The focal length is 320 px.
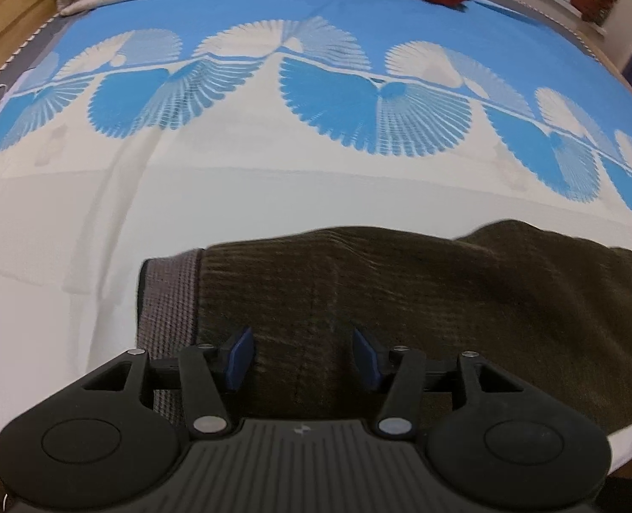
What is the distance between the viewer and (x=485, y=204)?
0.310 m

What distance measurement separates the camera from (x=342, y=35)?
420 mm

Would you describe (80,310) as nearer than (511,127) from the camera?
Yes

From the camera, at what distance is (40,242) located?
237 mm

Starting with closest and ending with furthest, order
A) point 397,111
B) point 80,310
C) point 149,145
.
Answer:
point 80,310 → point 149,145 → point 397,111

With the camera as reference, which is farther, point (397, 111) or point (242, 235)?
point (397, 111)

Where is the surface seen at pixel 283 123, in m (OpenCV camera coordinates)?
(-0.035, -0.145, 0.322)

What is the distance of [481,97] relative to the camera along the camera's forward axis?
1.303ft

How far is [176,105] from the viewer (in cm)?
32.2

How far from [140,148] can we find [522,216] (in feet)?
1.451

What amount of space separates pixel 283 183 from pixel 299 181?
0.016 m

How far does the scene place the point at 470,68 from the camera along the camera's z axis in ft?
1.416

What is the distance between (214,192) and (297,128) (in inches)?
4.54

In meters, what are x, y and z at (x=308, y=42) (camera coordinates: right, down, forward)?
(-0.009, -0.324, 0.398)

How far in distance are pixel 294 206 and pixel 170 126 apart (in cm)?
18.1

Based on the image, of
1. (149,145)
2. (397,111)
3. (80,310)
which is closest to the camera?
(80,310)

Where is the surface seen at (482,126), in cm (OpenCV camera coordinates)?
(23.0, -17.8, 36.5)

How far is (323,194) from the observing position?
0.948 feet

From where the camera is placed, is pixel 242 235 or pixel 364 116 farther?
pixel 364 116

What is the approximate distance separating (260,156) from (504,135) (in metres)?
0.338

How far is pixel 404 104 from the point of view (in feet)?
1.181

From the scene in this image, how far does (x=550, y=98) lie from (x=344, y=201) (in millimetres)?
546

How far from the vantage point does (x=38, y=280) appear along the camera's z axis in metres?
0.222
